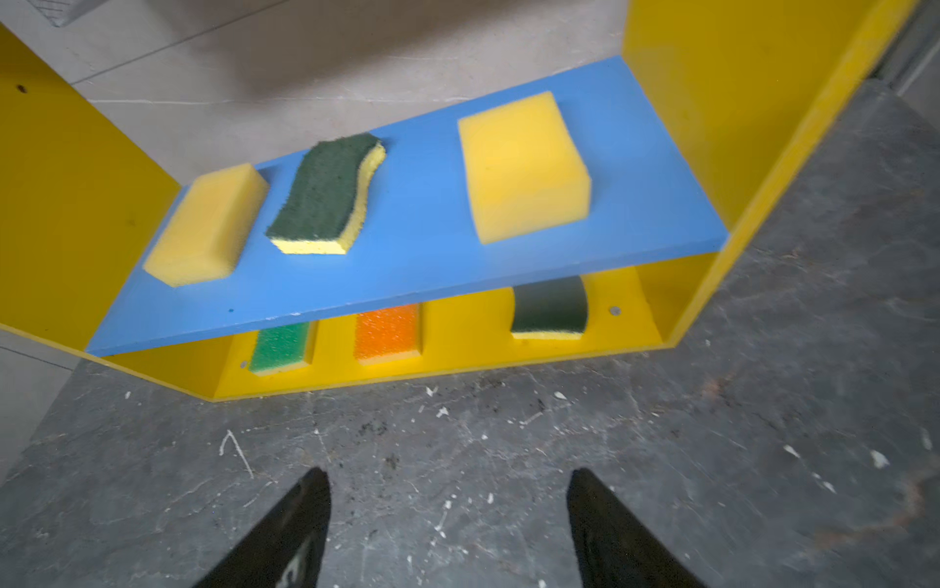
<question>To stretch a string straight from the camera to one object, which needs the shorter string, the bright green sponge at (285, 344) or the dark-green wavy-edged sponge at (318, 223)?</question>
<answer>The dark-green wavy-edged sponge.</answer>
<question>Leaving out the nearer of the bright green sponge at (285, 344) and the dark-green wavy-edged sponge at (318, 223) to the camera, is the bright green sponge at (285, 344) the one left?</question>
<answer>Yes.</answer>
